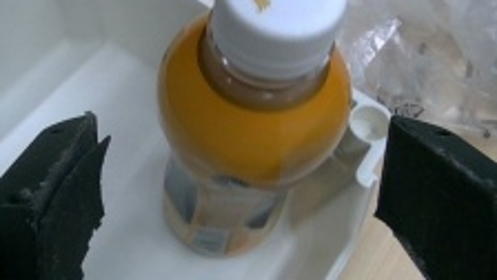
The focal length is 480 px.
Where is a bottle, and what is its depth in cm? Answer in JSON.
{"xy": [254, 78], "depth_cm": 11.6}
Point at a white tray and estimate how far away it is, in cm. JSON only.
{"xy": [32, 47], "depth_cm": 27.5}
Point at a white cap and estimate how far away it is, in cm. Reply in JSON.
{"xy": [280, 5], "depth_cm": 10.5}
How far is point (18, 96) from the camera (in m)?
0.278
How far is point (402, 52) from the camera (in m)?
0.275
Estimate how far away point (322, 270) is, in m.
0.224
